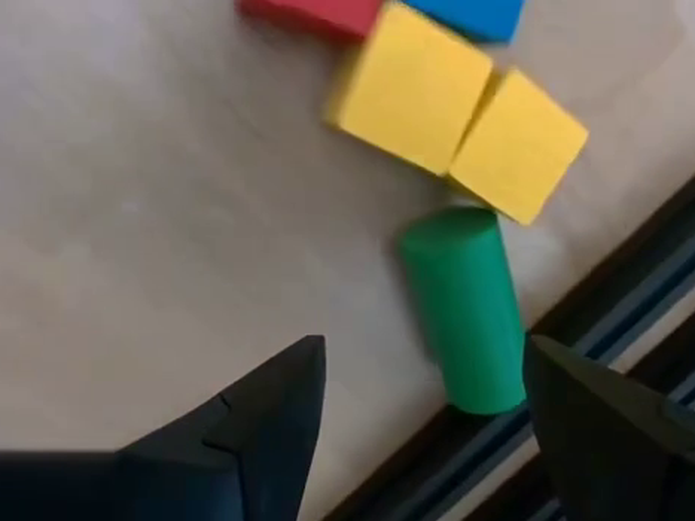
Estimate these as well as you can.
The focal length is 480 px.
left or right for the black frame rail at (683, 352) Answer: Right.
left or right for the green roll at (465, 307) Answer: Right.
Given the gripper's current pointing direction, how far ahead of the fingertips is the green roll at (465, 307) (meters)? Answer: ~0.028m.
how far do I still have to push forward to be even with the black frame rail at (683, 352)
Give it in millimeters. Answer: ~71mm.
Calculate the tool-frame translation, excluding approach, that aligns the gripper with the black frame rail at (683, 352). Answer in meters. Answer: 0.111m to the right, then 0.041m down.
